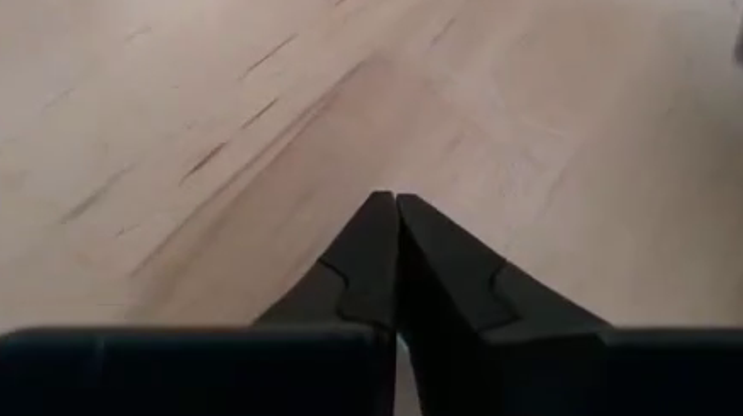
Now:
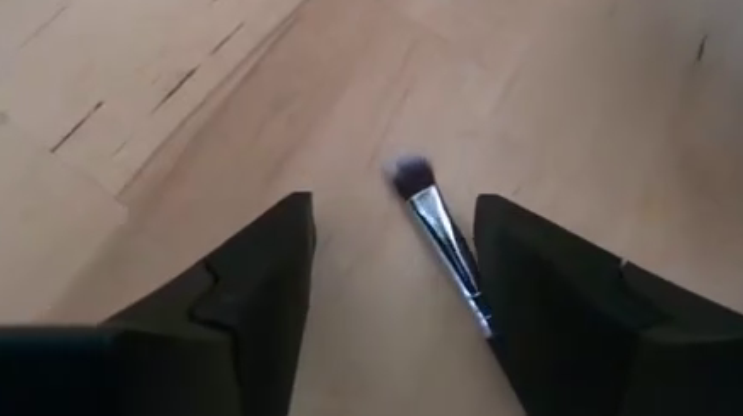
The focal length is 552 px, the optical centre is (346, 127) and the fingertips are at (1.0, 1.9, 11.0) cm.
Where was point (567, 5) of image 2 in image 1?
[621, 101]
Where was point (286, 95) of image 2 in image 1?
[315, 184]
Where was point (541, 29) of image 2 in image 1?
[594, 125]
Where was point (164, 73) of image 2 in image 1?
[189, 147]
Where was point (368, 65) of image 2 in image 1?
[406, 153]
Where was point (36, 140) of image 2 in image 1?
[46, 208]
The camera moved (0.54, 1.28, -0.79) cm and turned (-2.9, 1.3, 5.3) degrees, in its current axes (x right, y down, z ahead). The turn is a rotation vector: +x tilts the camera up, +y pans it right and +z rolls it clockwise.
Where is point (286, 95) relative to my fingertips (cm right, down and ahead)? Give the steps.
Same point in image 1: (315, 184)
Lens distortion: small
Without the rotation = (315, 184) rotated by (2.9, -1.3, -5.3) degrees = (307, 159)
Disparity in y = 159 - 95 = 64 px
Pixels from centre = 159 - 127 = 32 px
Depth = (focal length × move down - pixels from centre × move ahead) / disparity = (552 × 1.28 - 32 × (-0.79)) / 64 = (706.56 - (-25.28)) / 64 = 731.84 / 64 = 11.4 cm
Right of the camera = (x - centre x) × depth / focal length = (286 - 346) × 11.4 / 552 = -1.2 cm
Down from the camera = (y - centre y) × depth / focal length = (95 - 127) × 11.4 / 552 = -0.7 cm
Offset = (right, down, depth) - fingertips = (-1.2, -0.7, 11.4) - (1.0, 1.9, 11.0) = (-2.2, -2.6, 0.4) cm
Is that point where the fingertips would close? no
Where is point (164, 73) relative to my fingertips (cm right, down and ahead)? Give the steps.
Same point in image 1: (189, 147)
Lens distortion: small
Without the rotation = (189, 147) rotated by (2.9, -1.3, -5.3) degrees = (177, 134)
Disparity in y = 134 - 73 = 61 px
Pixels from centre = 134 - 127 = 7 px
Depth = (focal length × move down - pixels from centre × move ahead) / disparity = (552 × 1.28 - 7 × (-0.79)) / 61 = (706.56 - (-5.53)) / 61 = 712.09 / 61 = 11.7 cm
Right of the camera = (x - centre x) × depth / focal length = (164 - 346) × 11.7 / 552 = -3.9 cm
Down from the camera = (y - centre y) × depth / focal length = (73 - 127) × 11.7 / 552 = -1.1 cm
Offset = (right, down, depth) - fingertips = (-3.9, -1.1, 11.7) - (1.0, 1.9, 11.0) = (-4.9, -3.0, 0.7) cm
Is that point where the fingertips would close? no
